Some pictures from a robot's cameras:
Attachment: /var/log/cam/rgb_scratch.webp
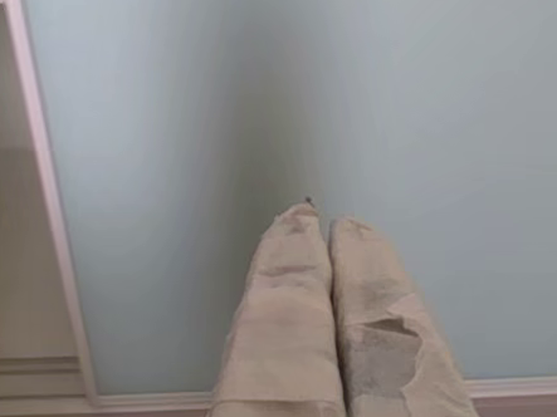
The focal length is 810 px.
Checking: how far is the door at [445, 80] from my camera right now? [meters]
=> ~0.680 m.
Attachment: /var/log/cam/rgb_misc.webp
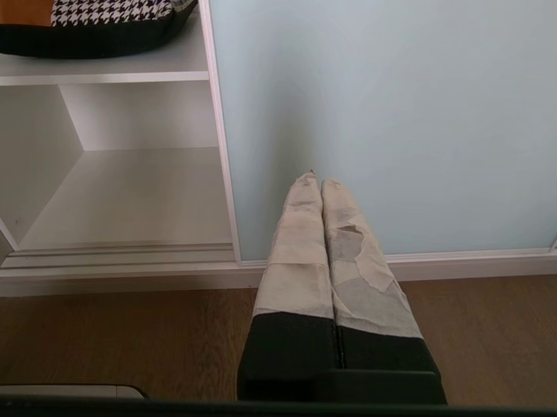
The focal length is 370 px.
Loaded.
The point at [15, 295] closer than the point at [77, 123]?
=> Yep.
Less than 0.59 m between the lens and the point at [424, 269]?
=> Nope.
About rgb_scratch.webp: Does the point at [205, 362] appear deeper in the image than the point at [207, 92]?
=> Yep.
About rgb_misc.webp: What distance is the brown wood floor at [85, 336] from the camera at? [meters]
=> ~0.853 m.
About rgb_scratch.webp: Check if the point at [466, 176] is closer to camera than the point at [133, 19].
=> Nope.
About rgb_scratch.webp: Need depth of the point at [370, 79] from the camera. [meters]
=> ~0.674 m.
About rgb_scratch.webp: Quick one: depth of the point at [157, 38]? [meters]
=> ~0.643 m.
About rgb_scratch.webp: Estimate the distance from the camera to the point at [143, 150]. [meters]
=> ~0.699 m.
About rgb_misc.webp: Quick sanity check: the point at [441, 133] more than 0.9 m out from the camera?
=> Nope.
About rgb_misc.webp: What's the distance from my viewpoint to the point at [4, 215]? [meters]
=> ~0.916 m.
